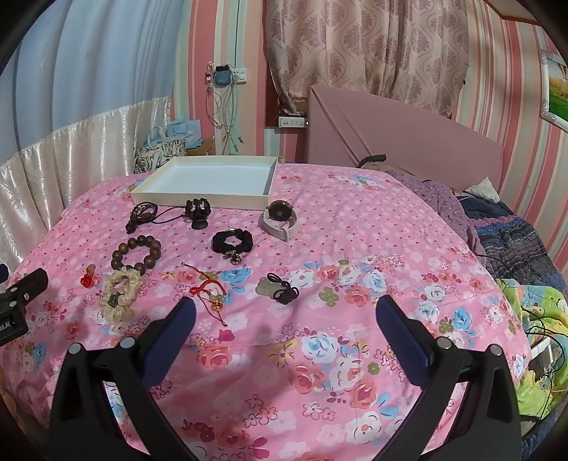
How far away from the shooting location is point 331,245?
1.138 feet

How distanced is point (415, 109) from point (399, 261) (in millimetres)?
1282

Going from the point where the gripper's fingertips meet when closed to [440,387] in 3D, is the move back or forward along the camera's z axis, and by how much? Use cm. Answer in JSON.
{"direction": "back", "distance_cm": 8.9}

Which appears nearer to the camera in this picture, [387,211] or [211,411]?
[211,411]

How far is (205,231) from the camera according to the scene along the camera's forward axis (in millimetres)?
366

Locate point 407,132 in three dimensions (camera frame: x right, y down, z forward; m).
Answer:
(0.762, -0.620, 1.106)

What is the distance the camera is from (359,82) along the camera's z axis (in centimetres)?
99.4

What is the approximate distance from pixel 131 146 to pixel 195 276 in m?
0.67

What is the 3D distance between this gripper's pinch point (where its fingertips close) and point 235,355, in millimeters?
123

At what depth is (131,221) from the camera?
36.3 centimetres

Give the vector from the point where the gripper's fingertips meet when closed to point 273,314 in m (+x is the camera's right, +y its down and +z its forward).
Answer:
(-0.013, 0.059, 0.112)

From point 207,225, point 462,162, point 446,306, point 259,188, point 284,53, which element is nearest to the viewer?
point 446,306

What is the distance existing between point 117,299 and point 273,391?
219 mm

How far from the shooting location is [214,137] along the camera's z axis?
44.99 inches

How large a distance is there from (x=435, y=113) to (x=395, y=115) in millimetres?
370

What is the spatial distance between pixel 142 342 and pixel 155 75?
1.27 meters

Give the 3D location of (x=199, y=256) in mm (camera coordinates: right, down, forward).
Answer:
(-128, 37, 313)

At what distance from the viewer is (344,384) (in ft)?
0.56

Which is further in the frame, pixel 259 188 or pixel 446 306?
pixel 259 188

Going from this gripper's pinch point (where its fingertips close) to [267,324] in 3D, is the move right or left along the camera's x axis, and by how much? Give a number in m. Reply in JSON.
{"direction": "left", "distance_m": 0.021}

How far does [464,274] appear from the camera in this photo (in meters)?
0.29

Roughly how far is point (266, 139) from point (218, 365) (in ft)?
3.97

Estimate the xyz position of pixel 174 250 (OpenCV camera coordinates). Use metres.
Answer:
(-0.176, 0.029, 0.321)

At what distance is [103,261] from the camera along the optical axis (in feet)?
0.92

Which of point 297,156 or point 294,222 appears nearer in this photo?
point 294,222

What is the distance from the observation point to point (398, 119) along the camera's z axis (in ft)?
3.51

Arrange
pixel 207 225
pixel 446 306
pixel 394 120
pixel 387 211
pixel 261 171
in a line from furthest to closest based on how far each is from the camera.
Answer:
pixel 394 120 → pixel 261 171 → pixel 387 211 → pixel 207 225 → pixel 446 306
